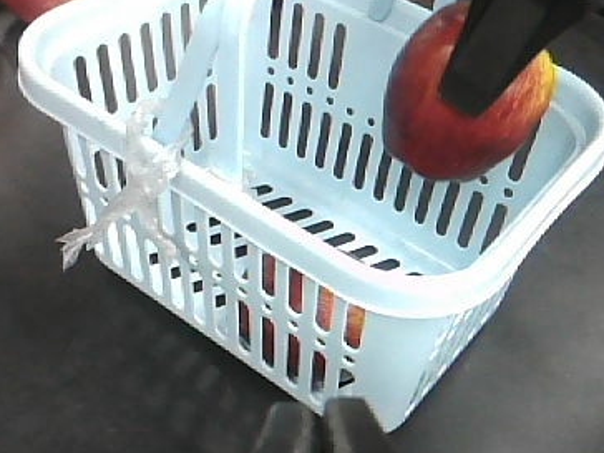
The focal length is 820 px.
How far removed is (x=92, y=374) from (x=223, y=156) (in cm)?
17.4

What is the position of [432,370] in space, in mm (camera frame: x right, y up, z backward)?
(67, -75, -422)

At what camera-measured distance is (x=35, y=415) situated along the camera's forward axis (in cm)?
43.1

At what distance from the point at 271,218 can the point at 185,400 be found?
0.153 meters

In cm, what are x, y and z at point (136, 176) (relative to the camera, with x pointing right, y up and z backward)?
(-7.1, 2.1, -35.3)

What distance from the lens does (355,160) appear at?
0.539 m

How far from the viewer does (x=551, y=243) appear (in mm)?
557

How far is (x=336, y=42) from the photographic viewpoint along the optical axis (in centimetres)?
51.0

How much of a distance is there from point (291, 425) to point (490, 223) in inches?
15.99

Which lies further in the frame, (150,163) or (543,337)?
(543,337)

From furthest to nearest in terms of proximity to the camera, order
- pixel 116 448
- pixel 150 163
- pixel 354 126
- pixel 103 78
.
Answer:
pixel 354 126, pixel 103 78, pixel 116 448, pixel 150 163

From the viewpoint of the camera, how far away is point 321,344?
1.292 feet

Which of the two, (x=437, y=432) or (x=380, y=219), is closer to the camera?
(x=437, y=432)

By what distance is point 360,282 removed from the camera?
1.052 ft

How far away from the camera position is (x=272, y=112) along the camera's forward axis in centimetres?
56.5

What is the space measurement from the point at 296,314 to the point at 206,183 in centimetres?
8.1

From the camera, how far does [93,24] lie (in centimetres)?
45.1

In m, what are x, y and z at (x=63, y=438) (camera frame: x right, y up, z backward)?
(-0.123, -0.110, -0.423)

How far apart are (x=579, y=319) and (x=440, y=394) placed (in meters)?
0.113

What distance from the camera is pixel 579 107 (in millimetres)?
416

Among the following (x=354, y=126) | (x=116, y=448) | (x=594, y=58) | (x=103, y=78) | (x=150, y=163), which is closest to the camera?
(x=150, y=163)

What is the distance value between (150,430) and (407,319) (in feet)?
0.541
